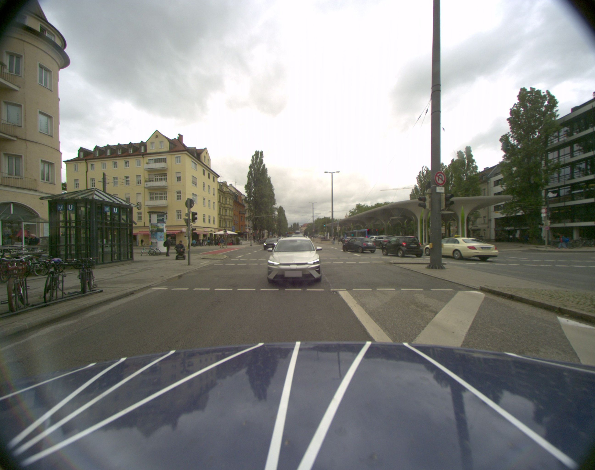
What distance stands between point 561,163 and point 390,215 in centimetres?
2804

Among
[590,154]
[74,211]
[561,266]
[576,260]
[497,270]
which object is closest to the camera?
[497,270]

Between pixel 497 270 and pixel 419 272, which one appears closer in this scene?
pixel 419 272

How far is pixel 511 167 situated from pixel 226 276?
51640 millimetres

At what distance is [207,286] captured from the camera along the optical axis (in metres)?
7.47

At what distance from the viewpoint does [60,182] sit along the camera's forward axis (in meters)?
17.8

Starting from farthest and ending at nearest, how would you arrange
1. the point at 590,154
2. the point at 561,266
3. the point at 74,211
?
the point at 590,154
the point at 561,266
the point at 74,211

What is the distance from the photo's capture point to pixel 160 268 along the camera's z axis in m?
11.7

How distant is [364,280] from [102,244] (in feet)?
42.3

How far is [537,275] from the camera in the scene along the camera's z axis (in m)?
8.22

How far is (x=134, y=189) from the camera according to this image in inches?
1601

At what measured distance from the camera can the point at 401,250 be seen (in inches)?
586

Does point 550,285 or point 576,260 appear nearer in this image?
point 550,285

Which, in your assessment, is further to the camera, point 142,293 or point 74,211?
point 74,211

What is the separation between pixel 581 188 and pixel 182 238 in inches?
2752

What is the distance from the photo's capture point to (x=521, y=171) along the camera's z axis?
35978 mm

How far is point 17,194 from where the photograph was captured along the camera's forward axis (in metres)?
14.8

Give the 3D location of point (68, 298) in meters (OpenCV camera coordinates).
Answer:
(-6.36, 1.70, 5.78)

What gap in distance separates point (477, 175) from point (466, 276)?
212 ft

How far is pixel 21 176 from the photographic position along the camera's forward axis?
15510 millimetres

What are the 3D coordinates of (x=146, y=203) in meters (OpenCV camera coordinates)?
(-28.67, -6.44, 39.37)

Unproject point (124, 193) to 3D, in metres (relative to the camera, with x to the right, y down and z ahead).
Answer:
(-34.34, -8.59, 41.10)

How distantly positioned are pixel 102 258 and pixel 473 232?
79.1 meters
